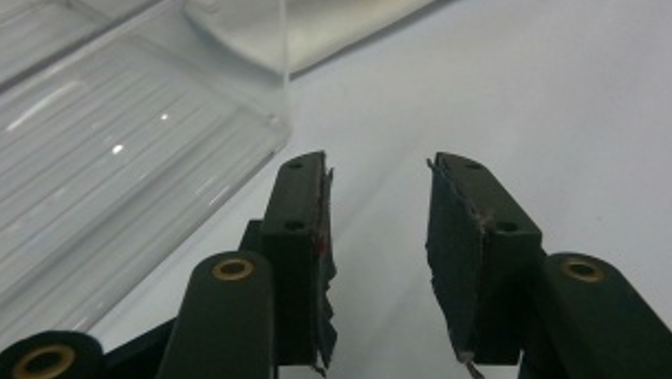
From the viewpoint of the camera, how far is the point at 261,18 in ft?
0.584

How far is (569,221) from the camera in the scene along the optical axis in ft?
0.538

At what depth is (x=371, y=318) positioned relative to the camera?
0.463 ft

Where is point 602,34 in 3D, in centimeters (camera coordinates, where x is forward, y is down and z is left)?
(22.4, -7.4, -12.7)

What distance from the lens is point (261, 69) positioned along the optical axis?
0.641 feet

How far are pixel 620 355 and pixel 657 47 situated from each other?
0.219m

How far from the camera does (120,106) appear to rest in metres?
0.189

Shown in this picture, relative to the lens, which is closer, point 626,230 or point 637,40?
point 626,230

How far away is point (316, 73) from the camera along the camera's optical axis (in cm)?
20.1

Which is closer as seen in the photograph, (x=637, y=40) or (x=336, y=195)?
(x=336, y=195)

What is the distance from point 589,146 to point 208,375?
176 millimetres

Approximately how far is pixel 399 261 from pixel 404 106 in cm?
6.9

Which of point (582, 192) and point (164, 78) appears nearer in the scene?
point (582, 192)

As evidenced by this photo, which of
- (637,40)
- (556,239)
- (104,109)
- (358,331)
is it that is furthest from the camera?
(637,40)

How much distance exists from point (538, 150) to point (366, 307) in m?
0.092

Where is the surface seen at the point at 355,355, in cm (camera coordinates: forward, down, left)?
(13.5, 4.6, -0.6)

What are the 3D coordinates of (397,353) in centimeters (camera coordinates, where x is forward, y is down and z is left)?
(13.6, 4.6, -1.7)

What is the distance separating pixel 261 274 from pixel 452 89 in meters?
0.150

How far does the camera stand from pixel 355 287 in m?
0.147

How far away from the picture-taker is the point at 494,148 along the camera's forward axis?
7.14 inches

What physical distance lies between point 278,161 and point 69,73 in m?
0.103

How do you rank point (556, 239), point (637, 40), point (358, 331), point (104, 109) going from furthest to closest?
point (637, 40), point (104, 109), point (556, 239), point (358, 331)

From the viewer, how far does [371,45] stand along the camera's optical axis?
0.212 m
